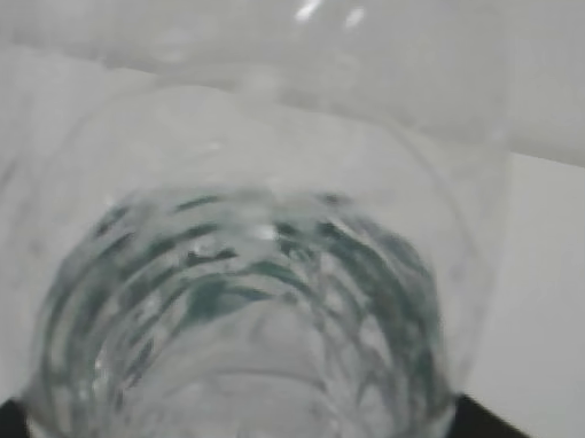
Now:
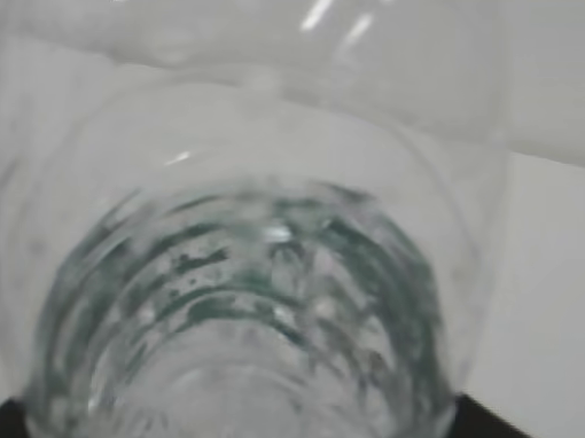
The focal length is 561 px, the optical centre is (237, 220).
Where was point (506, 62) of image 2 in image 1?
[549, 55]
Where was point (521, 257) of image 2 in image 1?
[573, 279]
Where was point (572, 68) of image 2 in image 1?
out of view
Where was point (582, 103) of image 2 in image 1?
out of view
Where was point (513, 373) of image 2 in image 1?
[569, 423]
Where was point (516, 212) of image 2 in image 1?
[565, 225]
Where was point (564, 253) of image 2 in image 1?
out of view
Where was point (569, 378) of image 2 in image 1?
out of view
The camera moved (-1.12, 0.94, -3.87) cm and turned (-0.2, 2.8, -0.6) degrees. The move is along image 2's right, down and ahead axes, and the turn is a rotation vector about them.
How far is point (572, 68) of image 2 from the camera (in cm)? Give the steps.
In image 1: out of view, so can't triangulate
Depth ~ 41.6 cm
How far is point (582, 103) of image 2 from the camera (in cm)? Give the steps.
In image 1: out of view, so can't triangulate
Depth ~ 42.8 cm
